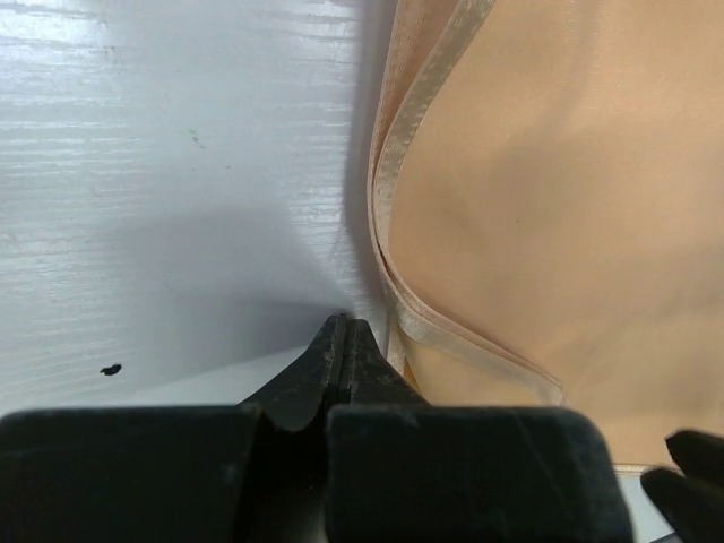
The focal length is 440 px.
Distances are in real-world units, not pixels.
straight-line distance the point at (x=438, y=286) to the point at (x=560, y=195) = 5 cm
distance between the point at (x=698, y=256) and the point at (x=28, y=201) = 25 cm
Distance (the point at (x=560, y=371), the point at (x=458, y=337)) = 7 cm
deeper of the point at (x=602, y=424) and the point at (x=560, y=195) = The point at (x=602, y=424)
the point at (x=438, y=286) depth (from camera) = 16 cm
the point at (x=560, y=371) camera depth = 20 cm
